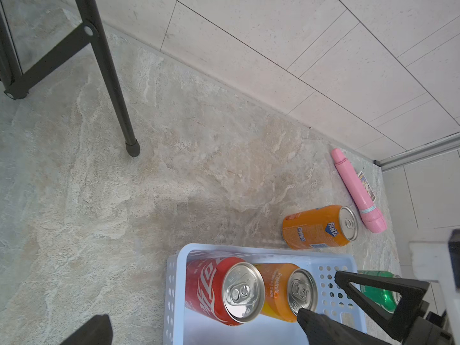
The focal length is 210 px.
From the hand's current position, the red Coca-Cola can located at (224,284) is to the right.
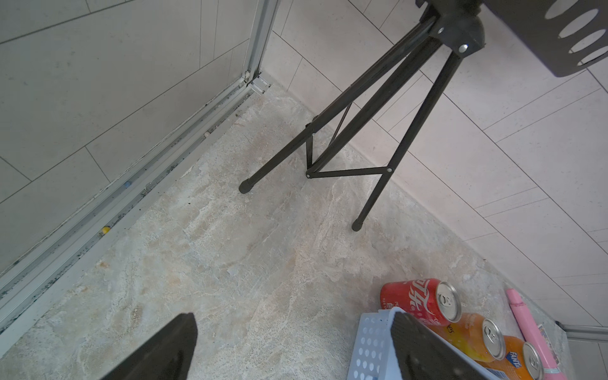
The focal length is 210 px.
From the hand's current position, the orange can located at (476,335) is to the right.
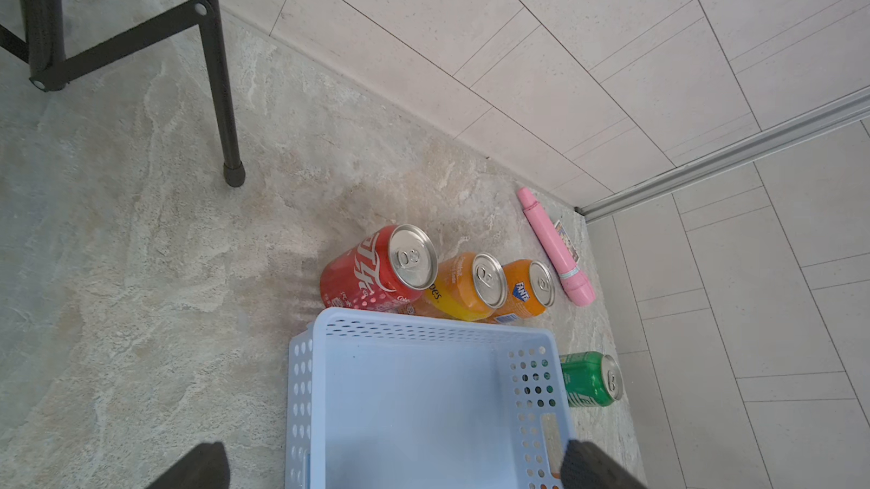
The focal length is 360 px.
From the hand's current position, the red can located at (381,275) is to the left.
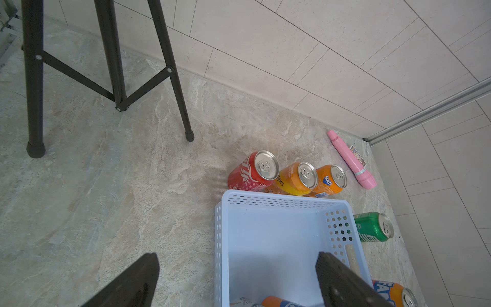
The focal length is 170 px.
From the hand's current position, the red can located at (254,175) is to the right.
